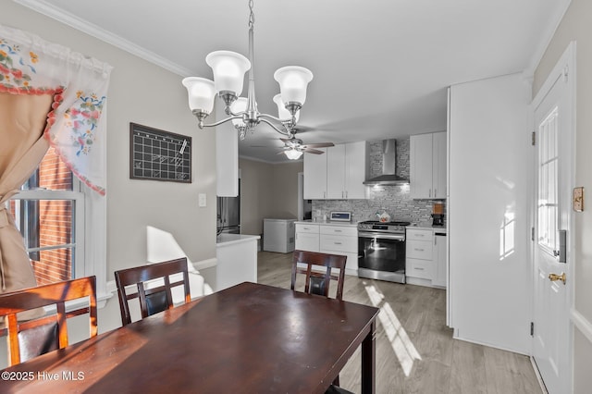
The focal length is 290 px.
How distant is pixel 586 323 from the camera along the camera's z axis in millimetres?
1313

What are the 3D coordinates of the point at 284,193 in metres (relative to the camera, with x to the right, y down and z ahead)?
(-0.31, -0.09, 7.80)

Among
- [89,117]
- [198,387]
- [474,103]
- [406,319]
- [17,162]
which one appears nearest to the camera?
[198,387]

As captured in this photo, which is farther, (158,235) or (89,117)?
(158,235)

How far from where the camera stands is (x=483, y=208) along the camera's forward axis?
2.63 metres

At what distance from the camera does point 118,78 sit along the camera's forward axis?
2.08 meters

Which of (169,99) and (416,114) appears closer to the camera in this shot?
(169,99)

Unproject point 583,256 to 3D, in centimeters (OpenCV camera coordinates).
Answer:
(139, 29, 140)

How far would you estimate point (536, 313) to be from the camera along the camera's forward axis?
2.26m

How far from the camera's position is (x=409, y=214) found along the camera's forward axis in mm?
5223

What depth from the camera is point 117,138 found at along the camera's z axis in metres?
2.07

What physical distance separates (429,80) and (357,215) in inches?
134

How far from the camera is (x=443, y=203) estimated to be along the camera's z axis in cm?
485

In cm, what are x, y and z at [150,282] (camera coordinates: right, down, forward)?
(-115, 68, 229)

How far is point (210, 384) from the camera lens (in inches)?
34.8

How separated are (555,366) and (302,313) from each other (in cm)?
171

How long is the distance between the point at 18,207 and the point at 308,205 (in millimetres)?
6313

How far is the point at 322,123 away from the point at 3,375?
154 inches

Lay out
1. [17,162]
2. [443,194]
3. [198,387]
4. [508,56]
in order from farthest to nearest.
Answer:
[443,194], [508,56], [17,162], [198,387]

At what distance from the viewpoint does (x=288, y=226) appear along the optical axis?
7.20 m

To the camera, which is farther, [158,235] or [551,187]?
[158,235]

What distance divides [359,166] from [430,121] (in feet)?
5.21

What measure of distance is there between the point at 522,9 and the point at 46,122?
9.36ft
